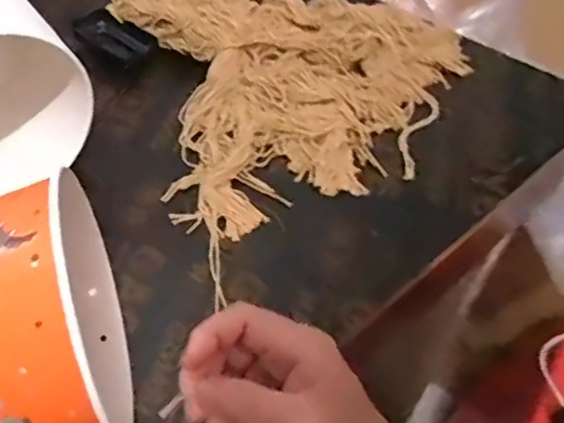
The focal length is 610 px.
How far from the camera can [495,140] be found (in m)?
0.598

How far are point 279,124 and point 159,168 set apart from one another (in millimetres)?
117

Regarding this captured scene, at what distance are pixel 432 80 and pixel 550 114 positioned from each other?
0.346 ft

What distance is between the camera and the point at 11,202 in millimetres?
306

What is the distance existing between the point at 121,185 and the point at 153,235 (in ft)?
0.221

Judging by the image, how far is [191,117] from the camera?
585mm

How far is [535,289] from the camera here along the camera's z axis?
3.134 ft

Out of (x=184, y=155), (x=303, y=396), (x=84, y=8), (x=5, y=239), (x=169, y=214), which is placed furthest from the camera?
(x=84, y=8)

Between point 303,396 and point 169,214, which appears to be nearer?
point 303,396

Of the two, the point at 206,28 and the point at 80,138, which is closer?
the point at 80,138

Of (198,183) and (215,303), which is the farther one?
(198,183)

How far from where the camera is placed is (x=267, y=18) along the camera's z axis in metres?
0.618

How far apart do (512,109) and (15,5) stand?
0.471m

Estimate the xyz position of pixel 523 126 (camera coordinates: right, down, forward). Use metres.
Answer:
(0.209, -0.077, 0.615)

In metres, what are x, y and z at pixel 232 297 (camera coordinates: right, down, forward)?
(-0.039, 0.065, 0.461)

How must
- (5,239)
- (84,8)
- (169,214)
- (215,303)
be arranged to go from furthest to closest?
1. (84,8)
2. (169,214)
3. (215,303)
4. (5,239)

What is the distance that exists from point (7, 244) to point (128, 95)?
35.7 cm

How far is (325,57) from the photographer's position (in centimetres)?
62.6

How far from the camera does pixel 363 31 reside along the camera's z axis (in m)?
0.638

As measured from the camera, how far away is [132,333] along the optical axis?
43.7 centimetres

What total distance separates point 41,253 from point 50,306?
1.09 inches

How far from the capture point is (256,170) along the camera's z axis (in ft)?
1.827

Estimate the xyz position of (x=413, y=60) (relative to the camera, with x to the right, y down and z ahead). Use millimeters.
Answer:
(124, -152, 656)
